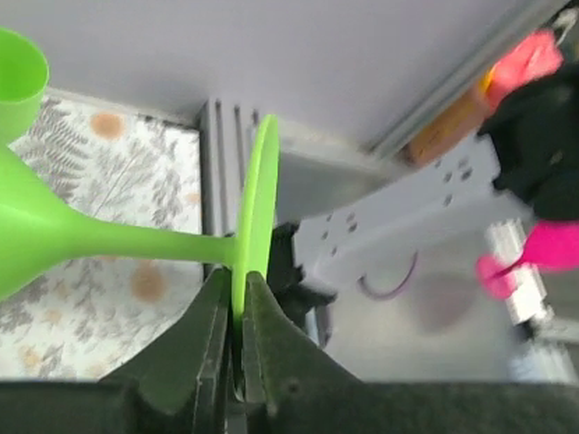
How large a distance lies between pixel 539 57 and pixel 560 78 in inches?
20.95

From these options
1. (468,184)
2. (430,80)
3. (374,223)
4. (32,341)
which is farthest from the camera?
(430,80)

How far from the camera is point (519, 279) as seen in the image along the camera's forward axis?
3.034 feet

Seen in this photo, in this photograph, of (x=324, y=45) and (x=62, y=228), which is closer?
(x=62, y=228)

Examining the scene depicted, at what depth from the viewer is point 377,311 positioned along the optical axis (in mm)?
737

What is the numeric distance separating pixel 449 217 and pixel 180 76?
17.57 inches

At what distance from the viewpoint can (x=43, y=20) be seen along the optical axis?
60.9 cm

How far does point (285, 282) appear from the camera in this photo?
1.639 ft

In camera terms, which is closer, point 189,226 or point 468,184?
point 468,184

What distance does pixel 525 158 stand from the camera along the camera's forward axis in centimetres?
37.8

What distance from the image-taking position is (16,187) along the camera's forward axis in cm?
14.0

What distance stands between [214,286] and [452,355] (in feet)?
2.319

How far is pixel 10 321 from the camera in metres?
0.495

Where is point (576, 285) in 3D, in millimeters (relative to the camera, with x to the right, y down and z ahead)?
(1326, 316, 2604)

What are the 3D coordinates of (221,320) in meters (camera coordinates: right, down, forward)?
(-0.013, 0.020, 0.106)

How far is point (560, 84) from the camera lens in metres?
0.376

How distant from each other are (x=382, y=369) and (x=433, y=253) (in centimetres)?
23.3

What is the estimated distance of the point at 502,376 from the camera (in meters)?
0.795

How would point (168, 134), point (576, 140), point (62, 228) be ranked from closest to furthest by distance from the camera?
point (62, 228) < point (576, 140) < point (168, 134)

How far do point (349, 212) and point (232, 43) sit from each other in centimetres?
32.6

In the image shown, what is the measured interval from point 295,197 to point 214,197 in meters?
0.130

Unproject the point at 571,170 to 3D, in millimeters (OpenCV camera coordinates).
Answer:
(180, -30, 360)

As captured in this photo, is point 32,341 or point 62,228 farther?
point 32,341
